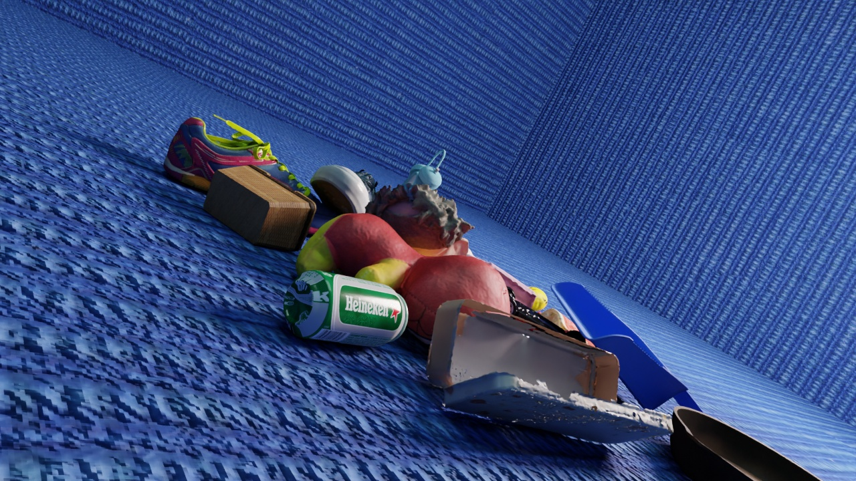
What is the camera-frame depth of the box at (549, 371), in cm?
53.0
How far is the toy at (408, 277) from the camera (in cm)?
61.4
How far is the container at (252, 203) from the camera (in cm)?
67.6
